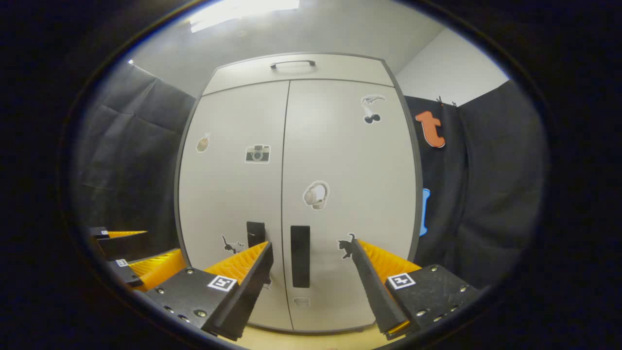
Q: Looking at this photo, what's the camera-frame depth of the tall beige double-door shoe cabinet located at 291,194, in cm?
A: 23.0 cm
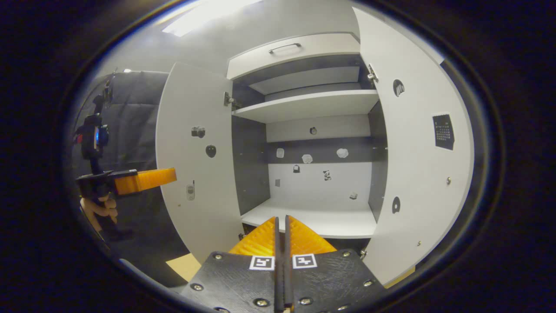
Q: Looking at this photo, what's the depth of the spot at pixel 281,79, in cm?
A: 54.1 cm
